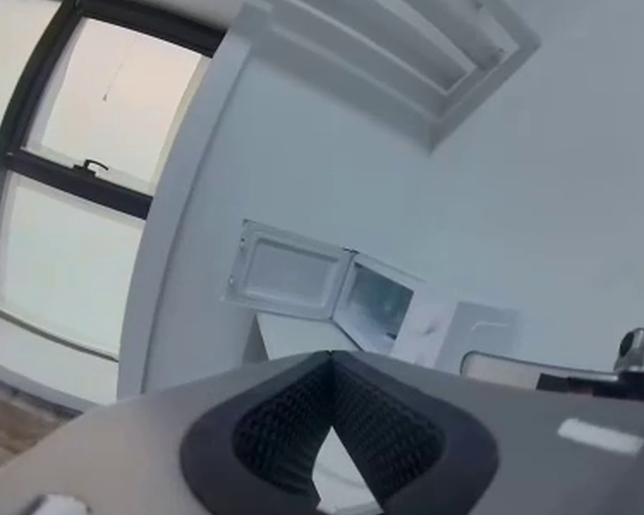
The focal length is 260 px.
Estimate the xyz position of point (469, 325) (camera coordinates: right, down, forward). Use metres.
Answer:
(0.284, 0.137, 0.457)

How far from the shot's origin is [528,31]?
0.61 metres

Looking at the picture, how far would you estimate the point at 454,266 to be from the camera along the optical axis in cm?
87.8

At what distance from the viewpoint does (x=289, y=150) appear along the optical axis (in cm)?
92.8

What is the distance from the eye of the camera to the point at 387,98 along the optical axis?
103.0 cm

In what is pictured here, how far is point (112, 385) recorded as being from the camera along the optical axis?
103.2 cm

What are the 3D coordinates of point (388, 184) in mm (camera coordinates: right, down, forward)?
(299, -325, 1103)

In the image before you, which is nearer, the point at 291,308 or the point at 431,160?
the point at 291,308

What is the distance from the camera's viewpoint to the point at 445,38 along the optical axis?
844 mm

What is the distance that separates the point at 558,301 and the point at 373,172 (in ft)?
2.72

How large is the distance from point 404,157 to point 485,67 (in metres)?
0.60

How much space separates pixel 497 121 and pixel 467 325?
2.856 feet

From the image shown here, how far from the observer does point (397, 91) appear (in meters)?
1.04

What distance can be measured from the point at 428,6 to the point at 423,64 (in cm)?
33.3

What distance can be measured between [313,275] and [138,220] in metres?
0.85

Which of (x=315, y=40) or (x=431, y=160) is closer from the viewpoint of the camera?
(x=315, y=40)

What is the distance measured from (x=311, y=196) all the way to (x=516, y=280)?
0.77 m

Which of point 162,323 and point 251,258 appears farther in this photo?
point 162,323

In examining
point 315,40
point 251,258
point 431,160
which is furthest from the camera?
point 431,160

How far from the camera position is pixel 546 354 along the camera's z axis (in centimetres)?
52.5

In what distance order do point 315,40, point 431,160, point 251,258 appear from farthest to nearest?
point 431,160 > point 315,40 > point 251,258

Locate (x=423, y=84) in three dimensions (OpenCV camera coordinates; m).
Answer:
(0.507, -0.864, 1.081)

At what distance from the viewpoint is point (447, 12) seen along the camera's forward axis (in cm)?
71.8
